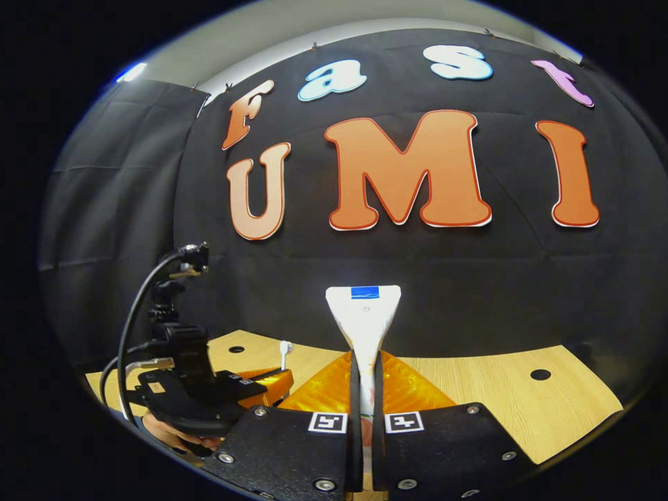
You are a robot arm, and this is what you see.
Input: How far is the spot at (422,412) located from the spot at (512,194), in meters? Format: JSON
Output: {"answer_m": 0.457}
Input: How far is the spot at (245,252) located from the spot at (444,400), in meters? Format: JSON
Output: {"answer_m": 0.704}
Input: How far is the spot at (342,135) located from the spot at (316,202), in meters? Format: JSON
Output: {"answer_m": 0.201}
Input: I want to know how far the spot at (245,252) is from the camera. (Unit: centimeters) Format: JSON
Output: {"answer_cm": 68.5}
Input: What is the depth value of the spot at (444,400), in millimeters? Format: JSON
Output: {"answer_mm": 69}
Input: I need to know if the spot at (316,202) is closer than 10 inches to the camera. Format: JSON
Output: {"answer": false}
